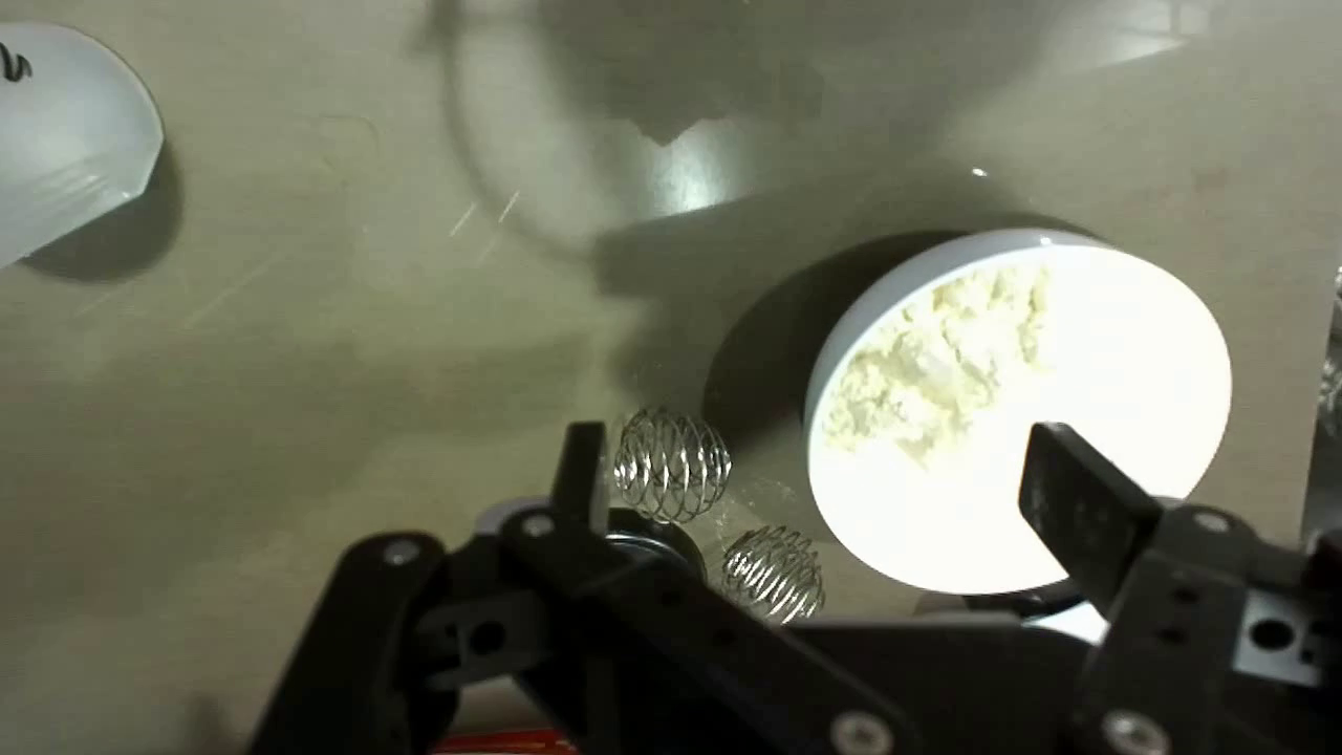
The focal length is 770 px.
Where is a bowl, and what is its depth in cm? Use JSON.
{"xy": [929, 522], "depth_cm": 33.9}
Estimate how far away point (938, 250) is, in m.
0.301
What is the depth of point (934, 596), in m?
0.445
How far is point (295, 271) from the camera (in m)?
0.346
